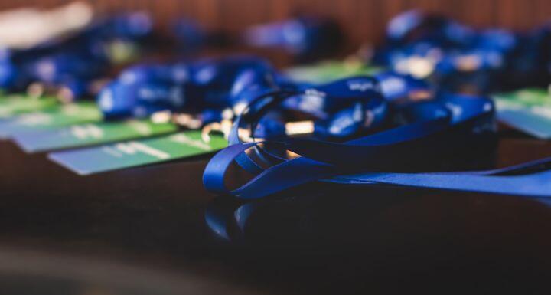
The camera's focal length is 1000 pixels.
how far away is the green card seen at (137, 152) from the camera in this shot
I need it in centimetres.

70.3 cm.

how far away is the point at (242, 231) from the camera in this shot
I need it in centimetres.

54.6 cm.

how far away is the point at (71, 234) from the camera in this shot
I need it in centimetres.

54.8 cm.

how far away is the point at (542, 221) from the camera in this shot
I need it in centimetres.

54.9 cm.

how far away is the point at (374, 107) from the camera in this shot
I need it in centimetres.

71.6 cm.

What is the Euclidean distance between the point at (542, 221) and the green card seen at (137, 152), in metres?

0.291 m.

